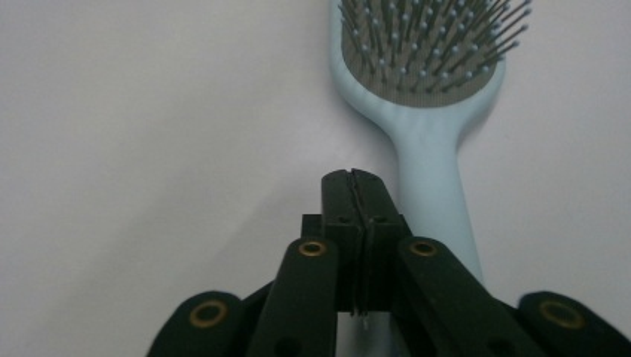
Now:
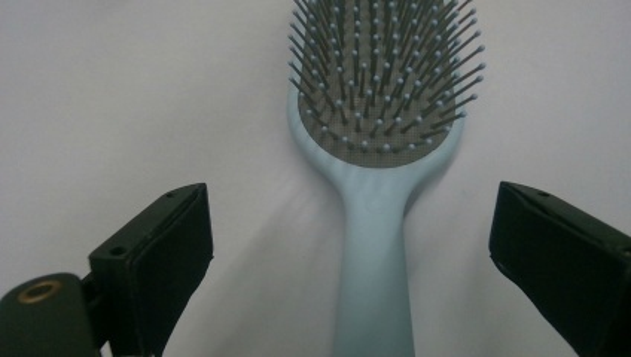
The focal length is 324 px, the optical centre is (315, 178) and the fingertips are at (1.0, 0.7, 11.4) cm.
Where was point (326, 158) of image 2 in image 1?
[375, 101]
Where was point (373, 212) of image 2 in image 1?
[428, 147]
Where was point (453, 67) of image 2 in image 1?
[492, 12]
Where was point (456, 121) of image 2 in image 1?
[499, 62]
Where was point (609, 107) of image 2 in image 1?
out of view
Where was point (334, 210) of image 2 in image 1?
[381, 158]
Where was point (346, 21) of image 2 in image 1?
out of view
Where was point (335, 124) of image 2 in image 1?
[383, 66]
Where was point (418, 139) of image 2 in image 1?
[466, 78]
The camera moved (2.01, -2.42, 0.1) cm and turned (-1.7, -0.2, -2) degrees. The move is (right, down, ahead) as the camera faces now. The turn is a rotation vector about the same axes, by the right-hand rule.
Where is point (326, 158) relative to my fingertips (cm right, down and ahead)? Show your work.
Match in image 1: (375, 101)
Lens distortion: small
Corrected for the turn = (375, 101) rotated by (1.7, 0.2, 2) degrees = (379, 93)
Disparity in y = 93 - 158 = -65 px
Pixels from centre = 93 - 178 = -85 px
Depth = (focal length × move down - pixels from centre × move ahead) / disparity = (324 × (-2.42) - (-85) × 0.1) / (-65) = (-784.08 - (-8.5)) / (-65) = -775.58 / (-65) = 11.9 cm
Right of the camera = (x - centre x) × depth / focal length = (326 - 315) × 11.9 / 324 = 0.4 cm
Down from the camera = (y - centre y) × depth / focal length = (158 - 178) × 11.9 / 324 = -0.7 cm
Offset = (right, down, depth) - fingertips = (0.4, -0.7, 11.9) - (1.0, 0.7, 11.4) = (-0.6, -1.4, 0.5) cm
Would closing now pinch that exact spot? maybe
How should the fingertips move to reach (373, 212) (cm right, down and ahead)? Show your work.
Match in image 1: (428, 147)
Lens distortion: small
Corrected for the turn = (428, 147) rotated by (1.7, 0.2, 2) degrees = (431, 141)
Disparity in y = 141 - 212 = -71 px
Pixels from centre = 141 - 178 = -37 px
Depth = (focal length × move down - pixels from centre × move ahead) / disparity = (324 × (-2.42) - (-37) × 0.1) / (-71) = (-784.08 - (-3.7)) / (-71) = -780.38 / (-71) = 11.0 cm
Right of the camera = (x - centre x) × depth / focal length = (373 - 315) × 11.0 / 324 = 2.0 cm
Down from the camera = (y - centre y) × depth / focal length = (212 - 178) × 11.0 / 324 = 1.2 cm
Offset = (right, down, depth) - fingertips = (2.0, 1.2, 11.0) - (1.0, 0.7, 11.4) = (1.0, 0.5, -0.4) cm
Would closing now pinch that exact spot? yes
